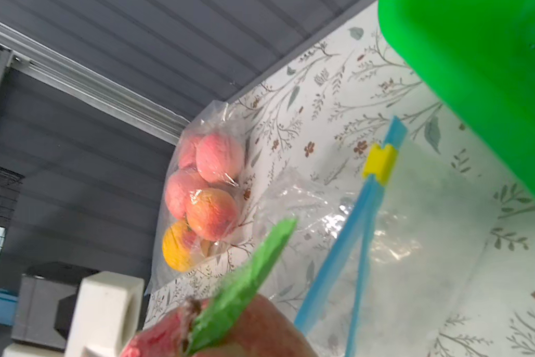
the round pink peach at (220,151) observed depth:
47.7 cm
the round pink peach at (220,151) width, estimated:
6.7 cm
